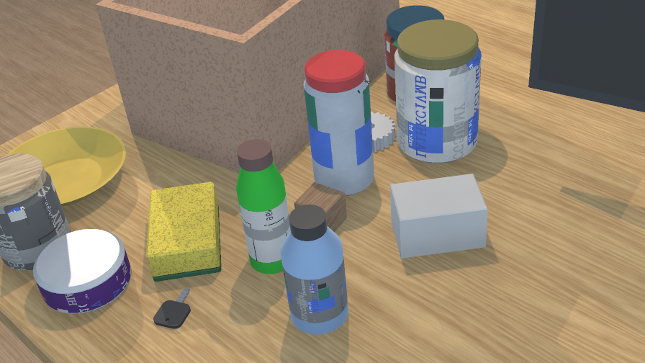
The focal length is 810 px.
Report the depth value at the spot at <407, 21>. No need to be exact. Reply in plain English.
I'd estimate 91 centimetres.

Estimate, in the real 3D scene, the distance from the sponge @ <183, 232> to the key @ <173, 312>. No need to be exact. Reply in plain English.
They're about 8 centimetres apart.

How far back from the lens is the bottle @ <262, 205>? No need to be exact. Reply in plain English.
71 centimetres or so.

